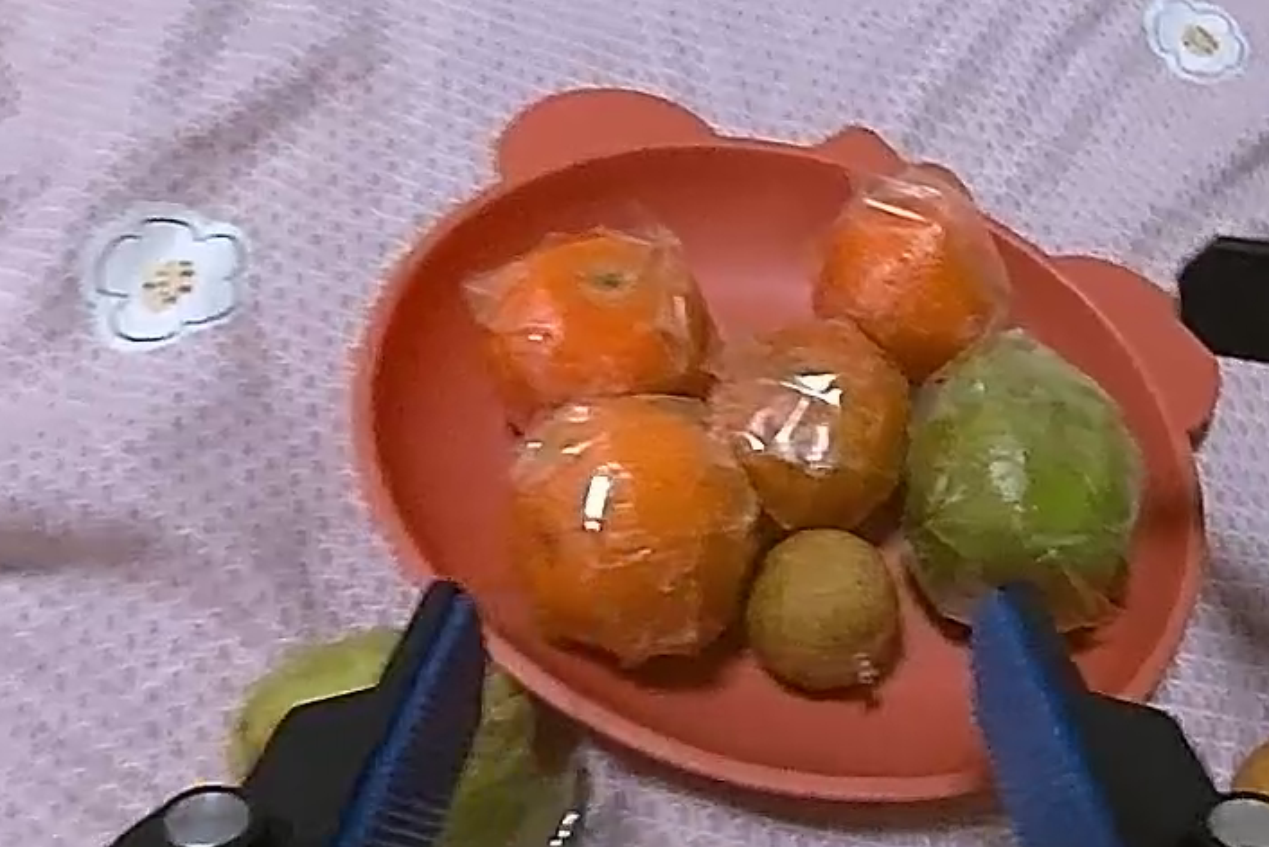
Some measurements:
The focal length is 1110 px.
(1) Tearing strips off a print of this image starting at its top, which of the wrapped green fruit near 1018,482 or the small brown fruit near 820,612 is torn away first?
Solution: the wrapped green fruit
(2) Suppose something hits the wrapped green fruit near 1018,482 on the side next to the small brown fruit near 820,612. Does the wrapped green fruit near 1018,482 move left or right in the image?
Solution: right
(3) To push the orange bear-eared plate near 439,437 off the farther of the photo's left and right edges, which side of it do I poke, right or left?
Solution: left
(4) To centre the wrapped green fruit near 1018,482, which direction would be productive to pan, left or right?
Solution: right
